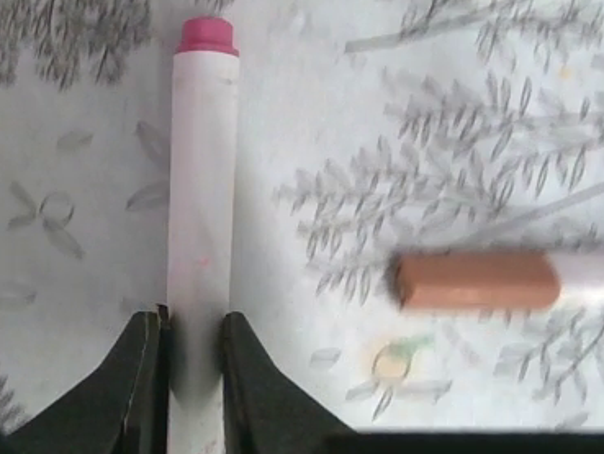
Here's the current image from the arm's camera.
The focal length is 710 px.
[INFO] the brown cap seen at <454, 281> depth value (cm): 14.4
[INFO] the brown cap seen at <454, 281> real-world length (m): 0.032
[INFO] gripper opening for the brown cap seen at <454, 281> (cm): 1.2
